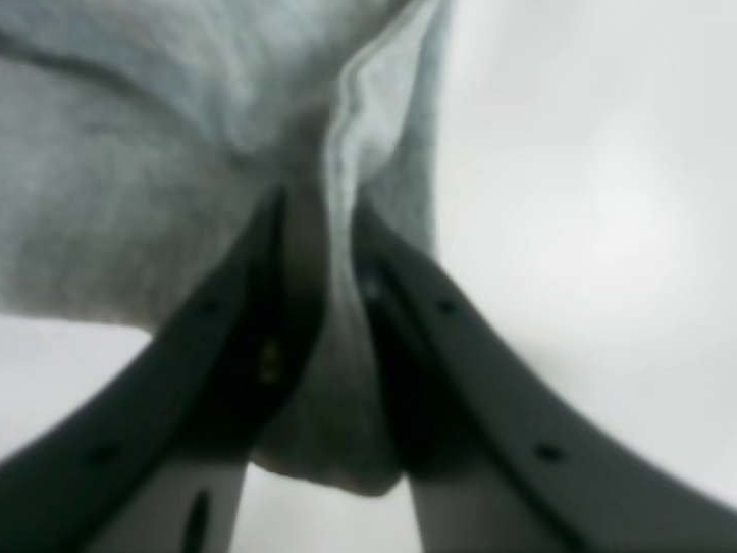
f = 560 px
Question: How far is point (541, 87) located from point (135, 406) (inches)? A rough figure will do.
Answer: It's about 5 in.

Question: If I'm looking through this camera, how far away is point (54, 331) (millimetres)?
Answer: About 140 mm.

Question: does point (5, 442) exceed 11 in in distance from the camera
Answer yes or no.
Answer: no

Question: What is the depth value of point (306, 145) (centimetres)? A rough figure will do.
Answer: About 12 cm from the camera.

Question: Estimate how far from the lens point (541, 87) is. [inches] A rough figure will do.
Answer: Approximately 5 in.

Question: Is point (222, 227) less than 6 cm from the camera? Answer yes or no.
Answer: no

